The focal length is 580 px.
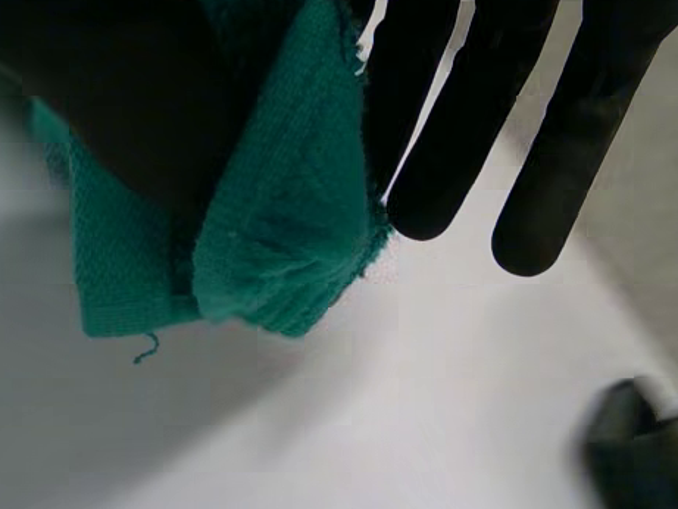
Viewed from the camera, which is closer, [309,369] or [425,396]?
[309,369]

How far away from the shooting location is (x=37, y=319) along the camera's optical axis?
0.15m

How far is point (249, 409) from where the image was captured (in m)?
0.18

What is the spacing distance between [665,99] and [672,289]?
8.07 inches

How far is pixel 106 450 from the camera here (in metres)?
0.14

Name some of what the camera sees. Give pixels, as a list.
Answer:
- towel [280, 202]

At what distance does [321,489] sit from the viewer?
0.598 feet

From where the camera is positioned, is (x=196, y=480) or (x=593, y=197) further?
(x=593, y=197)

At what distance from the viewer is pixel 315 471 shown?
0.18 meters

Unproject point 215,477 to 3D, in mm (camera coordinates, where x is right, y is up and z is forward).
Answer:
(-34, -61, 160)

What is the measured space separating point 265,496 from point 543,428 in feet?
0.65

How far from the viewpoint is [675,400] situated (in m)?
0.59

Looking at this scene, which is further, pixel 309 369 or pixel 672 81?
pixel 672 81

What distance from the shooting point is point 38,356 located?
0.478 ft

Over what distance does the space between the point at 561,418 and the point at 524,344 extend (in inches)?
1.89

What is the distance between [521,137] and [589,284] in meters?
0.20

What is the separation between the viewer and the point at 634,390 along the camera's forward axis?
1.333ft

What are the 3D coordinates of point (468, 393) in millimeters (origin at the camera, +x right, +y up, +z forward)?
(62, -66, 275)
